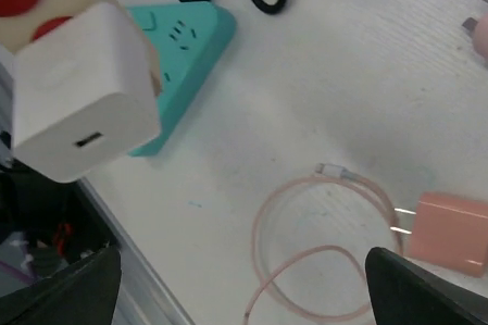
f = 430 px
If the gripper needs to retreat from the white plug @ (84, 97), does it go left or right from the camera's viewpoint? Right.
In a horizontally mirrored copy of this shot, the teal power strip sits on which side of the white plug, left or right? Left.
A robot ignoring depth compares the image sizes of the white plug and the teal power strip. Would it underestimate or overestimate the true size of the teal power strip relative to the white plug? Underestimate.
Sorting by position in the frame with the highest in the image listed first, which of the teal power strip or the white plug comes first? The teal power strip.
